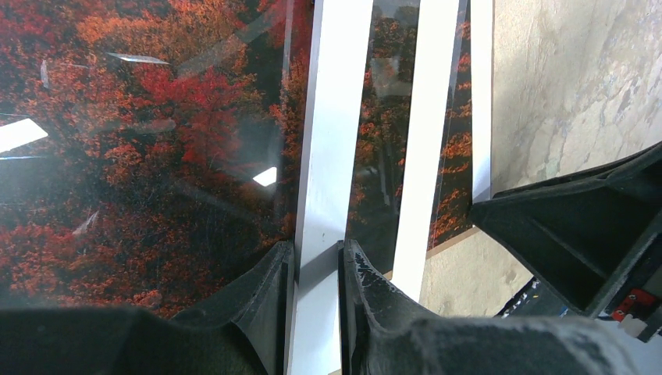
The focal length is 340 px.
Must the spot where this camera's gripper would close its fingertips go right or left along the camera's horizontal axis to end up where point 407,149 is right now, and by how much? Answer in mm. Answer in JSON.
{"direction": "right", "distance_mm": 45}

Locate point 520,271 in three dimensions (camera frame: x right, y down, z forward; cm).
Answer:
(15.1, 6.6, 27.3)

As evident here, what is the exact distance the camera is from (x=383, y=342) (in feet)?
0.139

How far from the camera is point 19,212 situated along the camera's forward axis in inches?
4.07

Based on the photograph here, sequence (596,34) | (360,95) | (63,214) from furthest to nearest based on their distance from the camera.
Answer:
1. (596,34)
2. (360,95)
3. (63,214)

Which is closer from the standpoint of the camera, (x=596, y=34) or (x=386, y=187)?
(x=386, y=187)

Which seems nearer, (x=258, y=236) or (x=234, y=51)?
(x=234, y=51)

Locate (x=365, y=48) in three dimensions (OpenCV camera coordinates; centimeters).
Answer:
(1.3, -6.3, 14.7)

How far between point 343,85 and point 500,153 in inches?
5.14

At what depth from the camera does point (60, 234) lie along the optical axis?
11.0cm

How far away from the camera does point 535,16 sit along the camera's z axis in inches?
7.96

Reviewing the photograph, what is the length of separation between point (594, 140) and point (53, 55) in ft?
1.153

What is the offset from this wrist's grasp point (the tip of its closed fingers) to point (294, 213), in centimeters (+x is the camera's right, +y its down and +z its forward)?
(-1.1, -1.5, 0.2)

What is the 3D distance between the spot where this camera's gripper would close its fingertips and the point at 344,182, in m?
0.033

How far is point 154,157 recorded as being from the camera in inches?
4.61

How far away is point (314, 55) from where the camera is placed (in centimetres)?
13.7

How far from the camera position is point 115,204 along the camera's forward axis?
115mm

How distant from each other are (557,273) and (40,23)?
229 millimetres

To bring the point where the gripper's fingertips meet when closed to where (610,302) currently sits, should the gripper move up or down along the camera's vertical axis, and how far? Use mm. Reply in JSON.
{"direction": "down", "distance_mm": 26}

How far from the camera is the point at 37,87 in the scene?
98mm

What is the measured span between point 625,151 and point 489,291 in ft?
0.667

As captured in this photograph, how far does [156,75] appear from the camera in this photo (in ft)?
0.364

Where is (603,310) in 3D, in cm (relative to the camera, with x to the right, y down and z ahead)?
(12.2, 5.5, 15.2)

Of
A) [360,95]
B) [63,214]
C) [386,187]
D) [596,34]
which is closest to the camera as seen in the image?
[63,214]

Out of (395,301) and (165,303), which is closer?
(395,301)

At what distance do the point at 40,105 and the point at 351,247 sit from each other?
111 mm

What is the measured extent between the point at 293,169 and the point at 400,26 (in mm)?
82
